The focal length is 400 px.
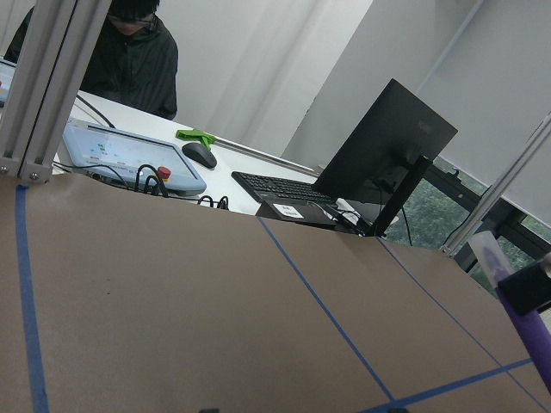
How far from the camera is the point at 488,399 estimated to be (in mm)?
635

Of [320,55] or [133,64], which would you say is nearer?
[133,64]

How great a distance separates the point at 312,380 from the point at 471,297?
74.6 centimetres

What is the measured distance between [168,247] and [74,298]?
0.16 m

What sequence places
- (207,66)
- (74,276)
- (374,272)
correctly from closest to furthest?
(74,276), (374,272), (207,66)

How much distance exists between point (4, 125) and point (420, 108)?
902mm

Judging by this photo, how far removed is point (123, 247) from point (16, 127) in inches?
7.04

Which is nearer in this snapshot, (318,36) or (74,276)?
(74,276)

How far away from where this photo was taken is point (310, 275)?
675 mm

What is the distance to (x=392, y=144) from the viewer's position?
1049mm

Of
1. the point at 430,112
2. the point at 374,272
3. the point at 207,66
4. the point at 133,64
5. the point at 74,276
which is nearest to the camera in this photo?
the point at 74,276

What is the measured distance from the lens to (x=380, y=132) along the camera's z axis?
0.98m

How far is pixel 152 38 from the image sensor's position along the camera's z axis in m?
1.45

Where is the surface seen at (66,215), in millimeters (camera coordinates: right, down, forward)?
(-250, 9, 477)

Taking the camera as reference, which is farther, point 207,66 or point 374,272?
point 207,66

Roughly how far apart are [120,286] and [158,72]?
4.091ft

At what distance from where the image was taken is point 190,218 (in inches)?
24.64

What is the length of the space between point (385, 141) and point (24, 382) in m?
0.91

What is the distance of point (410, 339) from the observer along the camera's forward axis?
66.8cm

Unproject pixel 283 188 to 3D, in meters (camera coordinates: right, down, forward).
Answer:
(0.026, -0.062, 1.275)

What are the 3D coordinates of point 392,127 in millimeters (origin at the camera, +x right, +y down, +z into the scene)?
(291, -201, 998)

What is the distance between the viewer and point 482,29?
2.40 m

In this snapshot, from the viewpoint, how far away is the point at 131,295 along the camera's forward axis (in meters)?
0.42
